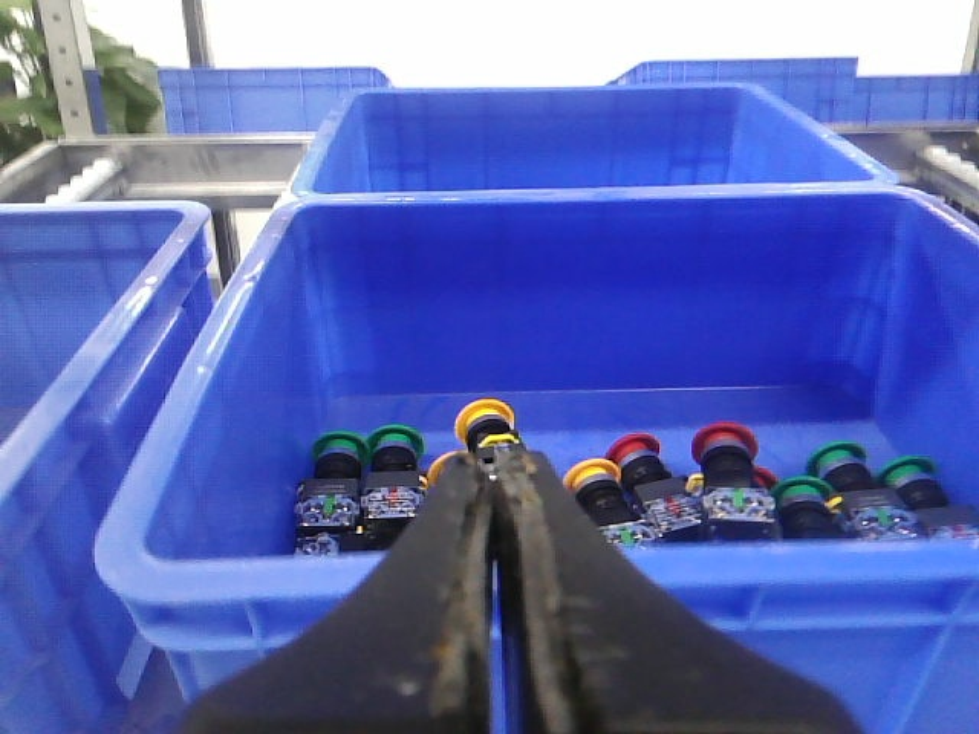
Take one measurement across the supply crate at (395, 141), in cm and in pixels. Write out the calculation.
Physical size ≈ 43.3 cm
Edges: (313, 143), (833, 133)
Size in the image = sqrt((833 - 313)^2 + (143 - 133)^2) = 520 px
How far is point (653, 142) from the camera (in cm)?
81.6
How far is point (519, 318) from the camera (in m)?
0.55
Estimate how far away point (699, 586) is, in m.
0.23
